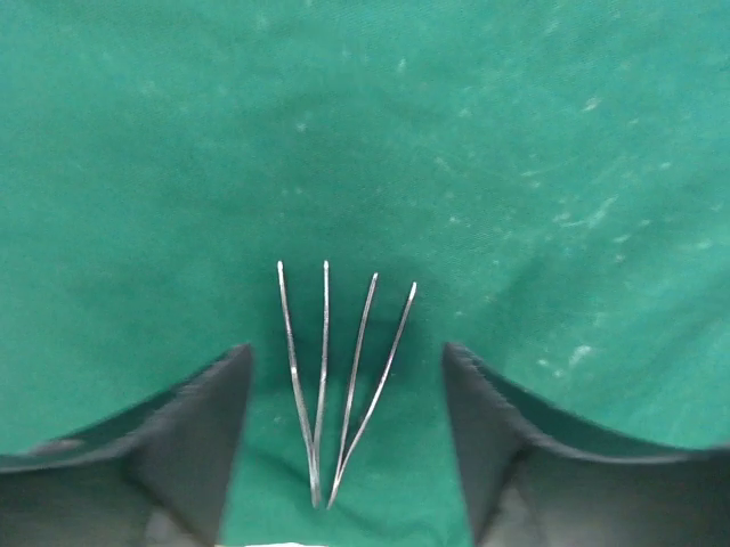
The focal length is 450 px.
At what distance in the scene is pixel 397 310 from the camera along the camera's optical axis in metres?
0.161

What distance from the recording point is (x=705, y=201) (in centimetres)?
15.2

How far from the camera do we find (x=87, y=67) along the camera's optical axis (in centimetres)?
13.2

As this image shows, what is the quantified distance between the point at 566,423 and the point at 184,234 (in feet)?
0.417

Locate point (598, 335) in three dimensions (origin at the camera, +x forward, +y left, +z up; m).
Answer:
(0.165, -0.084, -0.022)

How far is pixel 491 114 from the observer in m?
0.143

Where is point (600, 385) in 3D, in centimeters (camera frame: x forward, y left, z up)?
(17.3, -8.9, -4.2)

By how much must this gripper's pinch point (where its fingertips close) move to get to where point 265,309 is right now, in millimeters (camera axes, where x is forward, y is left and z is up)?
(11, 30, 13)

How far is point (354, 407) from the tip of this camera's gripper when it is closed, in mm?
35

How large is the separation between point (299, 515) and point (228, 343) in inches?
3.23

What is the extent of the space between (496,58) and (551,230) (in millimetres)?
60

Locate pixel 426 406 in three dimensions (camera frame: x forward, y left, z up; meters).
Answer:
(0.172, -0.021, -0.050)

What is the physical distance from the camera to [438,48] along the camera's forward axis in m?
0.136

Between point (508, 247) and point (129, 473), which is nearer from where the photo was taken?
point (129, 473)

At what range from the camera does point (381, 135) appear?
0.471ft

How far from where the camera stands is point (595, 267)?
0.518 ft

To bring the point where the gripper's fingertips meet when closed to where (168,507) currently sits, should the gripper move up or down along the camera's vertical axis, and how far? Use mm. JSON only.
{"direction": "down", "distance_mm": 23}

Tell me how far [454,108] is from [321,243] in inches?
2.44

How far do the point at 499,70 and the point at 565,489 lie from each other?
0.400 feet

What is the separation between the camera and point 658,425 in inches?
7.18

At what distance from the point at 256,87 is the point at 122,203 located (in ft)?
0.191

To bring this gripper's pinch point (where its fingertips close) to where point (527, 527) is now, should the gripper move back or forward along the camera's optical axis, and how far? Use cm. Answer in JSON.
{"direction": "back", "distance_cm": 6.5}

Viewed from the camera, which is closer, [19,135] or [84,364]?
[19,135]

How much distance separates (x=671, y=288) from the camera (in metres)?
0.161

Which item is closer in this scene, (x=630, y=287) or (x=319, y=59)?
(x=319, y=59)

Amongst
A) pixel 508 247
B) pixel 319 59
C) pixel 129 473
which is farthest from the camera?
pixel 508 247

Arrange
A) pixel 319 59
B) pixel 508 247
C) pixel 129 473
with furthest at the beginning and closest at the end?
1. pixel 508 247
2. pixel 319 59
3. pixel 129 473
